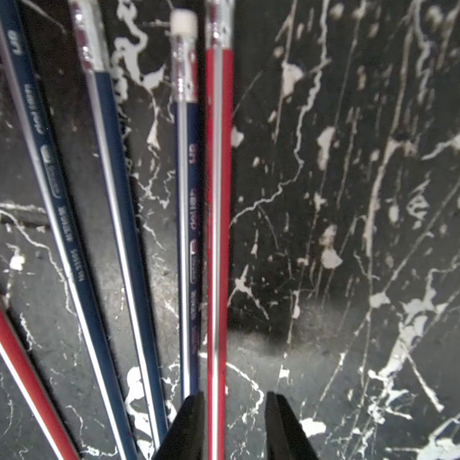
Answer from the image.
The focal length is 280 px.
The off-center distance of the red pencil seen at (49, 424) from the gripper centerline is 8.4 cm to the left.
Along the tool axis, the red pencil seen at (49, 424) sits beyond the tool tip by 1.7 cm.
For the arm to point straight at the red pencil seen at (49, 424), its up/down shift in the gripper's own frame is 3.4 cm down.
